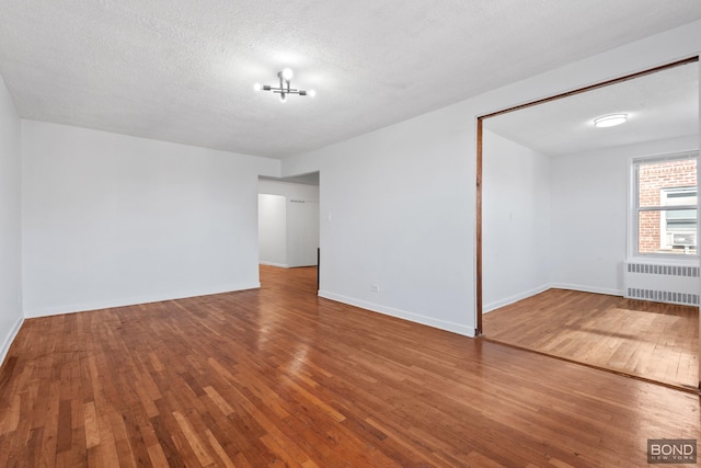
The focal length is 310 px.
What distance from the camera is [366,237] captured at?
490cm

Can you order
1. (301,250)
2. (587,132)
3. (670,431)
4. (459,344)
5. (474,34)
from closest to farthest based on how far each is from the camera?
(670,431) → (474,34) → (459,344) → (587,132) → (301,250)

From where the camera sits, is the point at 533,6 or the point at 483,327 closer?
the point at 533,6

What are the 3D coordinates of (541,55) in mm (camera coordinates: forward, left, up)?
(2680, -1638, 1530)

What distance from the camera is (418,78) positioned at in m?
3.07

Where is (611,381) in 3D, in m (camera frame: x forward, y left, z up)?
(2.48, -2.07, -1.17)

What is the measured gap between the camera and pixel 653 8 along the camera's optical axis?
2.10 meters

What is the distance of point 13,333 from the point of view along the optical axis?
3518mm

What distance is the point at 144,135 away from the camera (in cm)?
501

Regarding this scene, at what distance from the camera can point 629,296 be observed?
5453mm

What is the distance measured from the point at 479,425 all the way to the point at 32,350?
4.21 m

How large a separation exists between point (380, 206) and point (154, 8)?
10.8ft

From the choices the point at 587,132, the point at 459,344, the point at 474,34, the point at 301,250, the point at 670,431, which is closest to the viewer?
the point at 670,431

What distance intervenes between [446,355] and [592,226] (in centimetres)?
490

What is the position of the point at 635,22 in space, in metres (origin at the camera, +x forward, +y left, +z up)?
(2.25, -2.05, 1.52)

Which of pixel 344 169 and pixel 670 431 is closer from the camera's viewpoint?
pixel 670 431

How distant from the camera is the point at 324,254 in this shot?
5.72m

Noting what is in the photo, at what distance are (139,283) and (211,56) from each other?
13.5 feet

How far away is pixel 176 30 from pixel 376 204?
10.3 feet

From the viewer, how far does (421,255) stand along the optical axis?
4.10 metres

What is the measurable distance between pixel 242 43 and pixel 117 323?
378 cm

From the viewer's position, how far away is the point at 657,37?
94.3 inches

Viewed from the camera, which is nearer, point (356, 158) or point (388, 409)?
point (388, 409)
